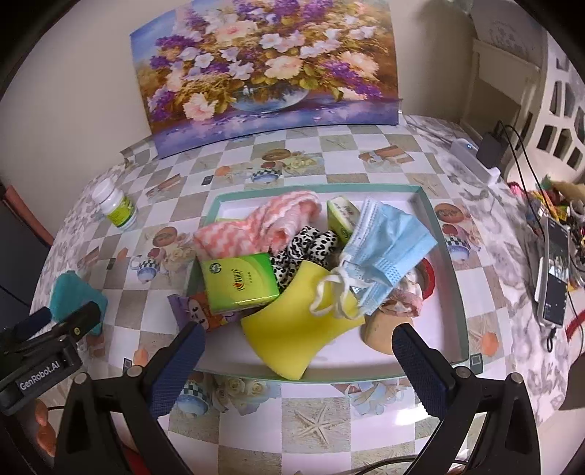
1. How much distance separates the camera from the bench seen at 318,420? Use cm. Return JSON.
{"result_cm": 17.5}
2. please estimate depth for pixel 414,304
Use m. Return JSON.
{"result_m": 0.168}
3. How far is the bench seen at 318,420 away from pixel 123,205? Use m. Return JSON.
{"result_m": 0.454}
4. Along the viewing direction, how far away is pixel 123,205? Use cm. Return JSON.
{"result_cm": 32.2}
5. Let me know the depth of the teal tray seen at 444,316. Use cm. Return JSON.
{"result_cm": 20.4}
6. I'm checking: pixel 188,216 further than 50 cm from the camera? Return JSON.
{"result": false}
